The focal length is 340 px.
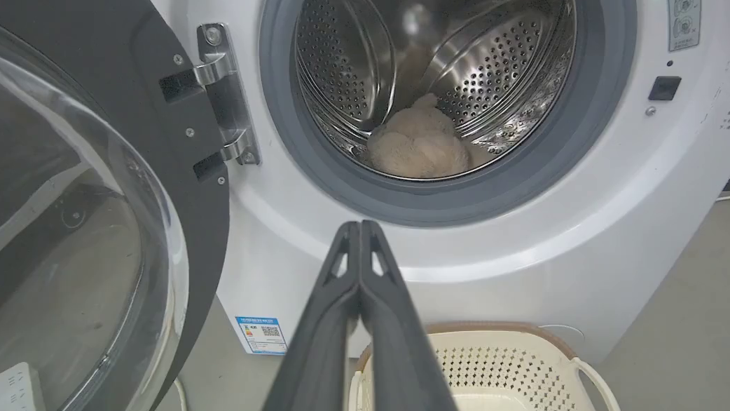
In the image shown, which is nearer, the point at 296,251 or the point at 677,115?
the point at 677,115

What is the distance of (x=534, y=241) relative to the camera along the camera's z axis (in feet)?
1.368

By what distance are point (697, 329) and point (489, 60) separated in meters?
0.646

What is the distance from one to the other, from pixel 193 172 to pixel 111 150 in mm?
120

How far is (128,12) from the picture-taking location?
22.6 centimetres

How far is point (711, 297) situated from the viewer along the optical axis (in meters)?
0.660

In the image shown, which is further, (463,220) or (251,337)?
(251,337)

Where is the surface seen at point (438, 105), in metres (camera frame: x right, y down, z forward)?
(0.147, -0.205, 0.705)

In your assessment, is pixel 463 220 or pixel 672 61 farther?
pixel 463 220

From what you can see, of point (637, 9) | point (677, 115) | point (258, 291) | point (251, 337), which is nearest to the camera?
point (637, 9)

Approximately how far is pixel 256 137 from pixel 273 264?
0.175 m

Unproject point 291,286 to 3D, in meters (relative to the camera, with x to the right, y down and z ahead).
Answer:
(-0.105, 0.113, 0.478)

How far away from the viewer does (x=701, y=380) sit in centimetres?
53.7

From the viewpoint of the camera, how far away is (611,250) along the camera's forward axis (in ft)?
1.288

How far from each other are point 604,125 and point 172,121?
1.285 ft

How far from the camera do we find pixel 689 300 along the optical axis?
25.92 inches

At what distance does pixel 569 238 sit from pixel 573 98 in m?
0.161

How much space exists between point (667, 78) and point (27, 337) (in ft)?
1.847

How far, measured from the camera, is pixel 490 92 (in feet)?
2.229

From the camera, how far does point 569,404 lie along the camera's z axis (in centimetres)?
43.6

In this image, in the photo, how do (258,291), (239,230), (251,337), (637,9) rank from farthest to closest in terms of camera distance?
1. (251,337)
2. (258,291)
3. (239,230)
4. (637,9)

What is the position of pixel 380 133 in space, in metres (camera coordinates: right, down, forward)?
(0.024, -0.129, 0.619)

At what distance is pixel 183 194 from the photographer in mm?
296
